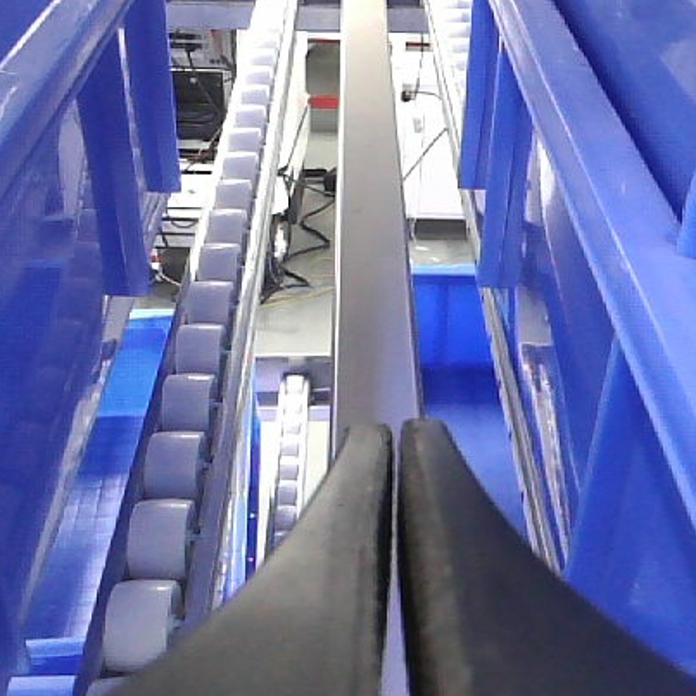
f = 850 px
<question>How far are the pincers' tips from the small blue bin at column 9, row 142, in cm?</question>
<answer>The small blue bin at column 9, row 142 is 16.0 cm away.</answer>
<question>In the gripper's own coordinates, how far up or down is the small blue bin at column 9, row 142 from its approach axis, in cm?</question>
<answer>Go 2.1 cm up.</answer>
